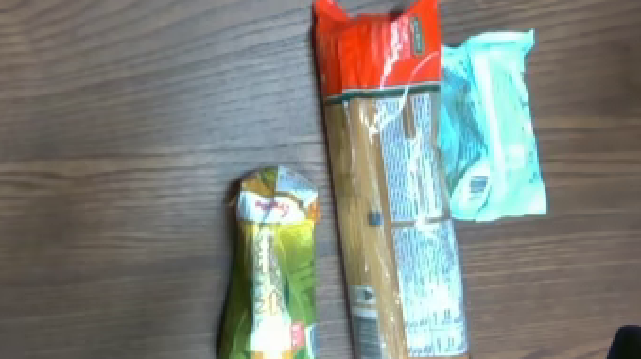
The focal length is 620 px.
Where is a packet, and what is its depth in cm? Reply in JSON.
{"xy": [377, 50], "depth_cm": 37.1}
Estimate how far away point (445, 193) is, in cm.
37.3
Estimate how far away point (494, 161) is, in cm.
39.7
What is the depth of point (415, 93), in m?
0.367
